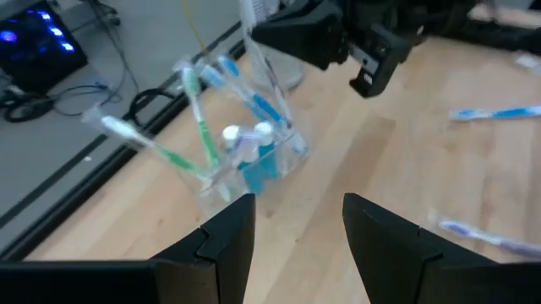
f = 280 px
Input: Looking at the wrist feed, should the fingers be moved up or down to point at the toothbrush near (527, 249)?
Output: down
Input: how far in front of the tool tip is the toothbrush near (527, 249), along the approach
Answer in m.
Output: 0.164
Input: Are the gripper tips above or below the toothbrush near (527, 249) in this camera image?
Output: above
